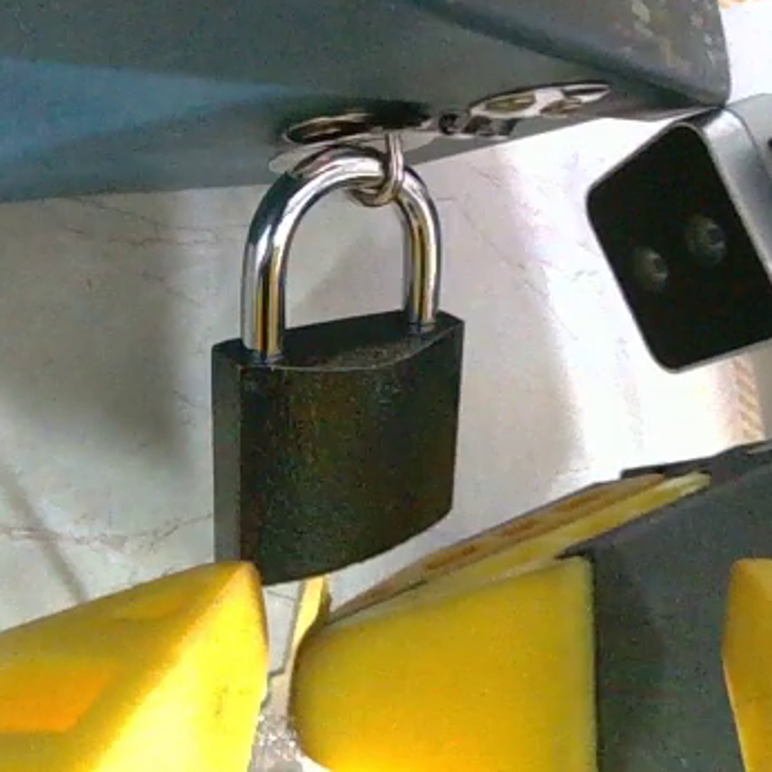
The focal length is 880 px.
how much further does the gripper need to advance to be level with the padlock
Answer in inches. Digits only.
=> 0.6
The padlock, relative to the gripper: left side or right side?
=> left
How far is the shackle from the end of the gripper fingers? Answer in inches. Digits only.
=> 2.0
